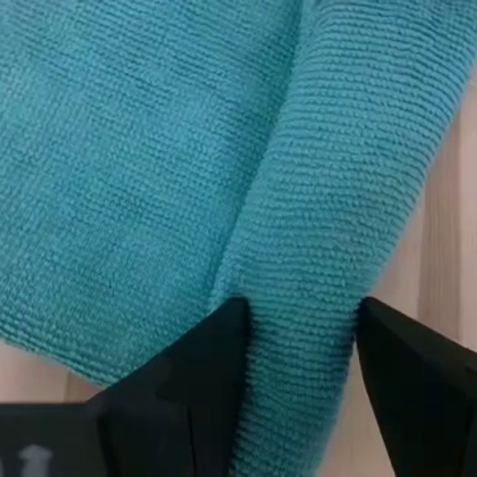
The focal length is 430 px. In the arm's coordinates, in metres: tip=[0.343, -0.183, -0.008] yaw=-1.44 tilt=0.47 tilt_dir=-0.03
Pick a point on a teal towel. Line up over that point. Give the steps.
Teal towel: pixel (122, 160)
Where the gripper would land: (296, 317)
Error right in the image ≈ -0.047 m
Error up in the image ≈ 0.042 m
Image right, in the arm's axes = (cos(yaw), sin(yaw)) = (cos(-1.44), sin(-1.44)) = (0.130, -0.991)
Image up, in the arm's axes = (-sin(yaw), cos(yaw)) = (0.991, 0.130)
Move = error right * image right + error up * image up = -0.047 * (0.130, -0.991) + 0.042 * (0.991, 0.130) = (0.036, 0.052) m
Goal = tip + move = (0.343, -0.183) + (0.036, 0.052) = (0.379, -0.131) m
Length of the move = sqrt(0.036^2 + 0.052^2) = 0.063 m
Already lined up (within 0.02 m)? 0.063 >= 0.02, so no
